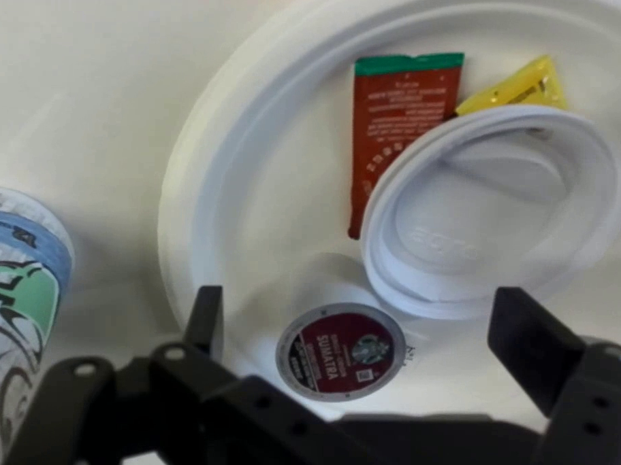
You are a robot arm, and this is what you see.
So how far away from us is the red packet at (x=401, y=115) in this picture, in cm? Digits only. 17.6
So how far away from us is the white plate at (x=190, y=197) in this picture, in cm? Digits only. 18.4
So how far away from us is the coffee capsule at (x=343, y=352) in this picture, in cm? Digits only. 19.0
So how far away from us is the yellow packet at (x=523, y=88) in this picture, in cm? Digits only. 17.1
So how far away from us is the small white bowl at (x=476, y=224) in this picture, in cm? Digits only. 19.3
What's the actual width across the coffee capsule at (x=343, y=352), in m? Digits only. 0.046
